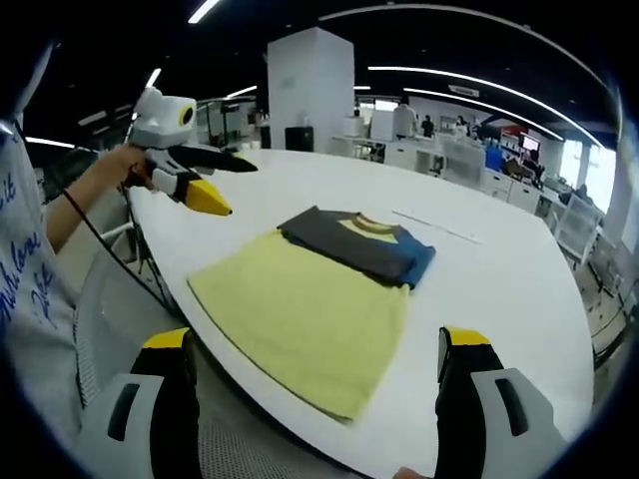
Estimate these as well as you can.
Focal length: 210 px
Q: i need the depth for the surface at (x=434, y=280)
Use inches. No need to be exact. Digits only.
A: 14
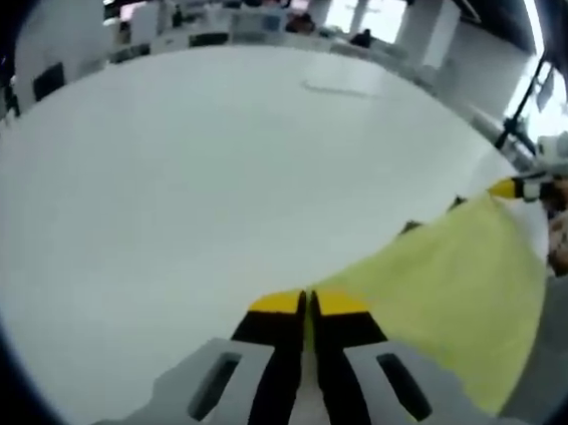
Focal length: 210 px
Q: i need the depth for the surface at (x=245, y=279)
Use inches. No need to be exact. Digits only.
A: 5
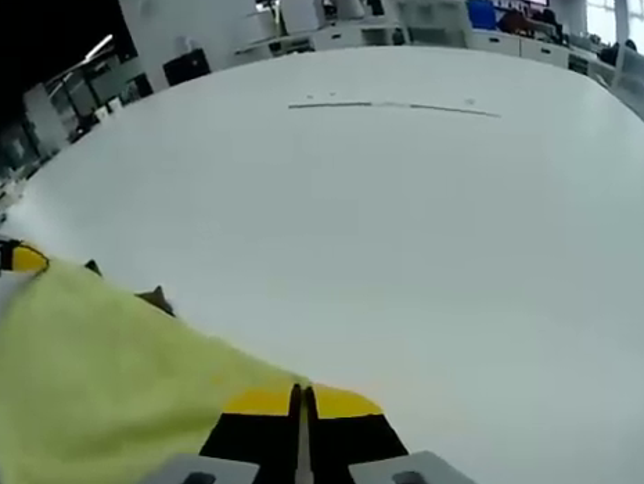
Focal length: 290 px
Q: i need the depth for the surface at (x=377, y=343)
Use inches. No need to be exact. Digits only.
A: 5
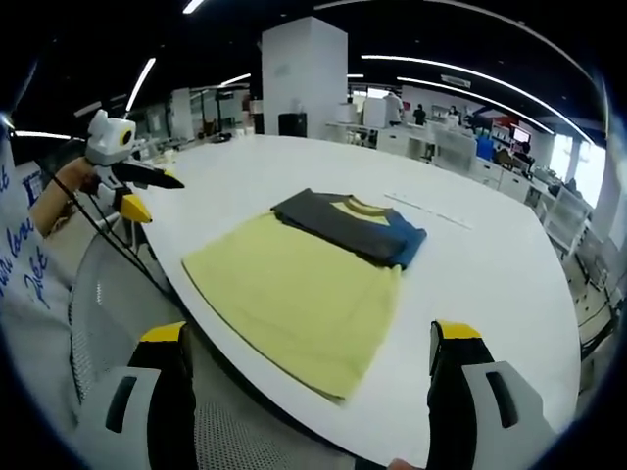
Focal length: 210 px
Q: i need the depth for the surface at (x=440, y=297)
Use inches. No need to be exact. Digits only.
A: 11
